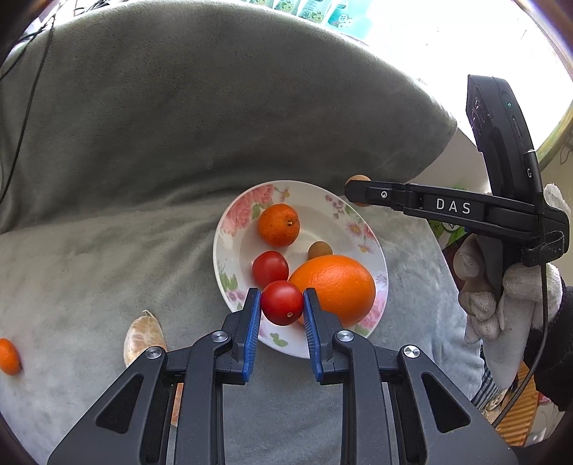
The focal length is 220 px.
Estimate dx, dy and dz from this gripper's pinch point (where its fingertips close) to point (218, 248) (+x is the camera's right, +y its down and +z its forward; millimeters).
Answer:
(-51, -26, 41)

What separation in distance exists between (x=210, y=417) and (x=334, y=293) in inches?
5.00

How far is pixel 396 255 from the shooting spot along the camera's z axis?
285 millimetres

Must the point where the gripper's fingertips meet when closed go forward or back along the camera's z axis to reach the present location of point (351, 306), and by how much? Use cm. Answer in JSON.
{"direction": "forward", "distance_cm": 2.4}

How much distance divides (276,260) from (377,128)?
206mm

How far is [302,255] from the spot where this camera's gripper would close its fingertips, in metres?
0.101

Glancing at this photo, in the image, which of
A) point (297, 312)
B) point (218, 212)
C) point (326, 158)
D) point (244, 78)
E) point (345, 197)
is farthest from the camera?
point (345, 197)

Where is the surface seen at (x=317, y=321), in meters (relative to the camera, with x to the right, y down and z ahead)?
(0.015, 0.035, 0.086)

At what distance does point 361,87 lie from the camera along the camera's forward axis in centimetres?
17.7

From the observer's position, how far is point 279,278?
7.14 inches

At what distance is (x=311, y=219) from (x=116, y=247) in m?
0.207

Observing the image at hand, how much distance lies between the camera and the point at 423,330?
0.771 ft

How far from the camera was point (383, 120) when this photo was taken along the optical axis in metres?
0.223

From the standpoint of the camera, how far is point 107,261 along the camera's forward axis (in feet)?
0.504

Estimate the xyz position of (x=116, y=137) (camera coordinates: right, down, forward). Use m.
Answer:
(-0.148, -0.089, 0.139)

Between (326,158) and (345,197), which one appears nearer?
(326,158)

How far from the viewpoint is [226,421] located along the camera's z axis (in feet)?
0.414

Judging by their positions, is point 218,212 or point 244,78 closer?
point 244,78

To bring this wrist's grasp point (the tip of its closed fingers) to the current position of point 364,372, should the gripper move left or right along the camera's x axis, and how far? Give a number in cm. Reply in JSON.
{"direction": "right", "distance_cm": 2.5}

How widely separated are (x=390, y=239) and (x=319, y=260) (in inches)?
7.16

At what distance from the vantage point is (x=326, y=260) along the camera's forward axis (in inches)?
6.68

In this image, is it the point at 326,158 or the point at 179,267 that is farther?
the point at 326,158

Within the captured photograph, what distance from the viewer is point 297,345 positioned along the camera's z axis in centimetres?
15.7

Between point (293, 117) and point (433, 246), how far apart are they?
33.2 cm

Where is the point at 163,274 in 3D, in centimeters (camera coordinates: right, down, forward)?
(-10.4, 3.2, 17.1)

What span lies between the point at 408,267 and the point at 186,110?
0.336 m

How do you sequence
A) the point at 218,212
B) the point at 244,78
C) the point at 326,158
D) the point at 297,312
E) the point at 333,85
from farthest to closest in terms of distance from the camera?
the point at 326,158 > the point at 218,212 > the point at 333,85 > the point at 244,78 > the point at 297,312
